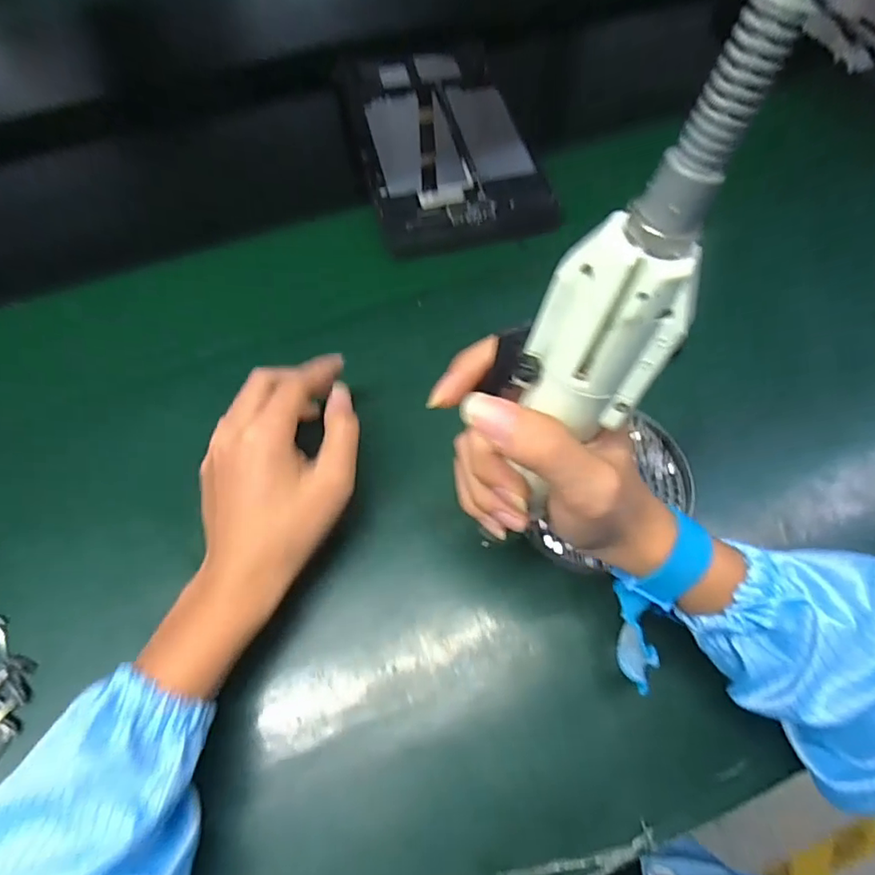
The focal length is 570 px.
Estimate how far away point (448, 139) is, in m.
0.506
